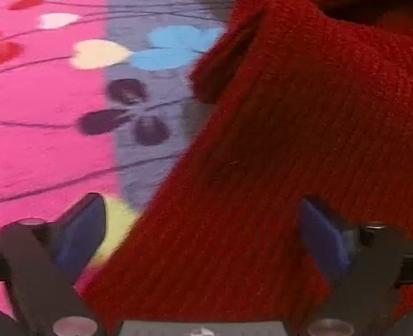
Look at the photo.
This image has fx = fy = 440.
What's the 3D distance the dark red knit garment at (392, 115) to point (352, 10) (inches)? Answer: 7.0 inches.
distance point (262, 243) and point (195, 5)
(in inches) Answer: 10.5 inches.
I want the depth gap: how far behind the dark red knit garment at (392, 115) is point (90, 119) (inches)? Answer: 2.9 inches.
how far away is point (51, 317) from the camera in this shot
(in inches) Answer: 2.6 inches.
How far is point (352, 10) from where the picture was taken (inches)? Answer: 12.2 inches.
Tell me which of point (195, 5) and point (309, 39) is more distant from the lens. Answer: Point (195, 5).
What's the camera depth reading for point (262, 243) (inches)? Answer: 6.4 inches.
